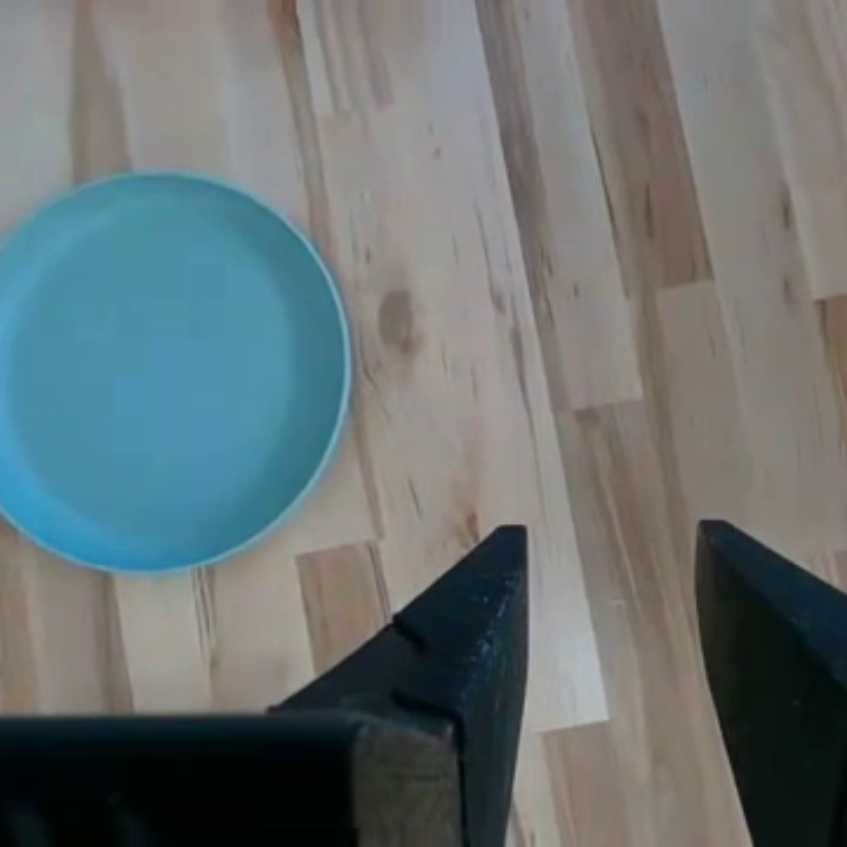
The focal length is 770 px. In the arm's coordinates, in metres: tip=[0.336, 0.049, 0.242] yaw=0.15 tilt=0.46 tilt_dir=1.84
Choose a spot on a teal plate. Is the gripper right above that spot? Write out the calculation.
Teal plate: pixel (154, 365)
Spot straight below the gripper: (595, 519)
Gap right in the image ≈ -0.212 m
Gap up in the image ≈ 0.074 m
Image right, in the arm's axes = (cos(yaw), sin(yaw)) = (cos(0.15), sin(0.15)) = (0.989, 0.149)
Image up, in the arm's axes = (-sin(yaw), cos(yaw)) = (-0.149, 0.989)
Move = gap right × image right + gap up × image up = -0.212 × (0.989, 0.149) + 0.074 × (-0.149, 0.989) = (-0.221, 0.042) m
Goal = tip + move = (0.336, 0.049) + (-0.221, 0.042) = (0.115, 0.091) m
Length of the move = √((-0.221)² + 0.042²) = 0.225 m
Lined up (within 0.02 m)? 0.225 ≥ 0.02, so no
